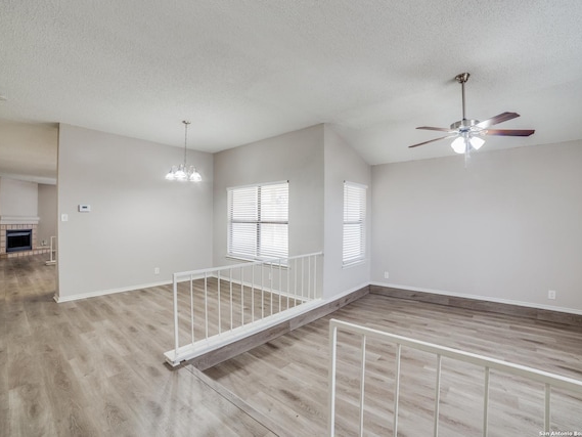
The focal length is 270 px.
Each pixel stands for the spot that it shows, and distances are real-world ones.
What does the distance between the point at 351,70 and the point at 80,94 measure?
3055 mm

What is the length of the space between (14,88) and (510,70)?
5.10m

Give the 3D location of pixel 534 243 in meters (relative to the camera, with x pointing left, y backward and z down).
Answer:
(-3.50, -3.75, 0.35)

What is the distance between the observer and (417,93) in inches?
119

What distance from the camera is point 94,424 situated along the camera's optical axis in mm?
1797

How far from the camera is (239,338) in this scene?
291 cm

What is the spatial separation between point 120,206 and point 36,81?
226 centimetres

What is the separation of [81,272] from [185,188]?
2.21 metres

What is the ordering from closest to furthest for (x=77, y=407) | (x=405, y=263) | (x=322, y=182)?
1. (x=77, y=407)
2. (x=322, y=182)
3. (x=405, y=263)

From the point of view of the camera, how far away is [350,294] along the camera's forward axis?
4.53 metres

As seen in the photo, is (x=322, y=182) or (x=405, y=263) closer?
(x=322, y=182)

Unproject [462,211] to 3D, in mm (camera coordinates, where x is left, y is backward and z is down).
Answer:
(-2809, -4299, -115)

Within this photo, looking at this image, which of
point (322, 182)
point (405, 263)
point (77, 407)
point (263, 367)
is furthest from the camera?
point (405, 263)

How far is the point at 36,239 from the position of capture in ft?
32.3

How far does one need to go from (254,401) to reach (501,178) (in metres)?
4.44

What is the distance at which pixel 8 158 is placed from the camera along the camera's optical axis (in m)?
6.33

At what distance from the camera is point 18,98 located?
3289 millimetres

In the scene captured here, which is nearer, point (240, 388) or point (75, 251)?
point (240, 388)

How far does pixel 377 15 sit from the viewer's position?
1906mm

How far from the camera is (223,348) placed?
2779 mm

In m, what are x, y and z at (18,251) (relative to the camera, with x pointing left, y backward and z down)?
(8.99, -9.26, 1.09)

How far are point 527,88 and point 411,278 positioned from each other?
3.17m
